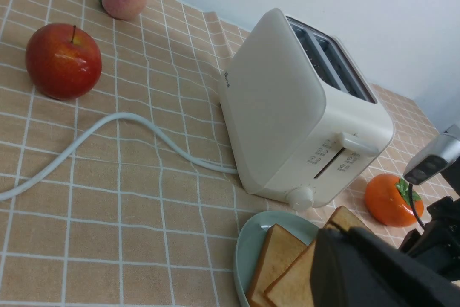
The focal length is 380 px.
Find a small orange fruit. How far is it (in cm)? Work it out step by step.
Location: (389, 200)
Endpoints: (382, 173), (393, 226)
Apparent size = sqrt((393 - 382)^2 + (226 - 173)^2) = 54 px
True size: about 8.0 cm
Distance from the camera = focal length * true size / apparent size = 380 * 8.0 / 54 = 56.3 cm
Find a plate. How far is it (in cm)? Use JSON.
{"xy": [254, 239], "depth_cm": 44.1}
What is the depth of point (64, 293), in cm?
30.0
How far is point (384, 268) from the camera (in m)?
0.093
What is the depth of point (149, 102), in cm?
51.1
